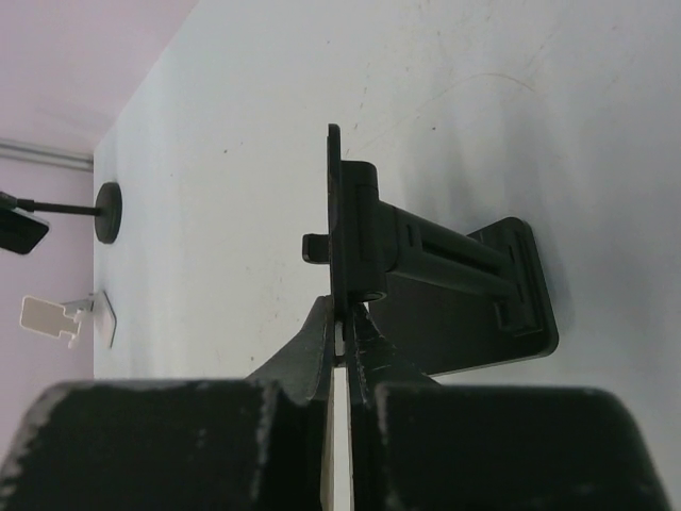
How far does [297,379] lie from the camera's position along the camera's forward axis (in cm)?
7.7

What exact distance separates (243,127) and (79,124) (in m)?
0.536

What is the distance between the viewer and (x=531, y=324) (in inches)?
7.52

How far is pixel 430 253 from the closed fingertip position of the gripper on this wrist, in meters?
0.039

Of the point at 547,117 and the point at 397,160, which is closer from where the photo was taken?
the point at 547,117

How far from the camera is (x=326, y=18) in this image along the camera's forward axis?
0.344m

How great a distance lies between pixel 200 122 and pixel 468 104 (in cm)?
37.2

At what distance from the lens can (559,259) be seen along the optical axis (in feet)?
0.671

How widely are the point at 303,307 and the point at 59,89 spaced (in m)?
0.629

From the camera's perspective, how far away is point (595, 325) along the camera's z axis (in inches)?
7.54

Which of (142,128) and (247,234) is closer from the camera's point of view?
(247,234)

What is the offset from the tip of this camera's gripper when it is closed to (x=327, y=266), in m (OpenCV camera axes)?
(-0.013, -0.010, 0.180)

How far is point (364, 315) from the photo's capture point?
122mm

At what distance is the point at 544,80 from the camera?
0.213m

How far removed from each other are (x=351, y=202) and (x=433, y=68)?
17.2cm

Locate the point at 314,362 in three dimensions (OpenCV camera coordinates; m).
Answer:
(-0.006, 0.022, 0.087)

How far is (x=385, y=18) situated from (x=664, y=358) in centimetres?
26.8

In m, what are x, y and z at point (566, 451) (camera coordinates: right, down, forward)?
(0.016, 0.014, 0.030)

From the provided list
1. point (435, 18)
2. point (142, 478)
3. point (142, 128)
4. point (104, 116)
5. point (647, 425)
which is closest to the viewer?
point (142, 478)

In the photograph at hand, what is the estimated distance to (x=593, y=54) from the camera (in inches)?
7.77

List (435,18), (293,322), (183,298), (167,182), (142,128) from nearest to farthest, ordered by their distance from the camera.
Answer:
(435,18) → (293,322) → (183,298) → (167,182) → (142,128)

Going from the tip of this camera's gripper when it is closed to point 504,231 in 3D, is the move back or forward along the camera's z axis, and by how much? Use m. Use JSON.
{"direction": "forward", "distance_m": 0.056}

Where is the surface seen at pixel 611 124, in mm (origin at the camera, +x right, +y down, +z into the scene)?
(123, -62, 191)

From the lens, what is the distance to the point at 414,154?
272 mm

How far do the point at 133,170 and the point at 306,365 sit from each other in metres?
0.713

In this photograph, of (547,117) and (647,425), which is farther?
(547,117)

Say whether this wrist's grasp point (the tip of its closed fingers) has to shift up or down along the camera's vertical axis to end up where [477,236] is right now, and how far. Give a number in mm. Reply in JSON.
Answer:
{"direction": "up", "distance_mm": 28}
